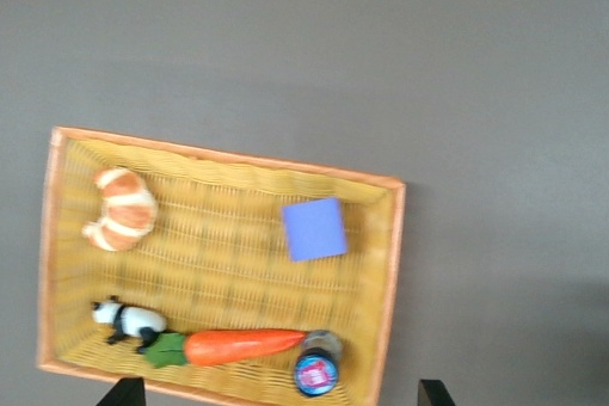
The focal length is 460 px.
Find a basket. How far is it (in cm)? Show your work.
Position in the image: (213, 268)
Endpoints: (41, 253), (392, 308)
Apparent size = √((392 − 41)² + (308 − 253)²) = 355 px
True size ≈ 40.1 cm
Depth = focal length × true size / apparent size = 460 × 40.1 / 355 = 52.0 cm
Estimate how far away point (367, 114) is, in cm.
54.4
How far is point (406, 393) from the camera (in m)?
0.57
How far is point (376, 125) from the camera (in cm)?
54.5
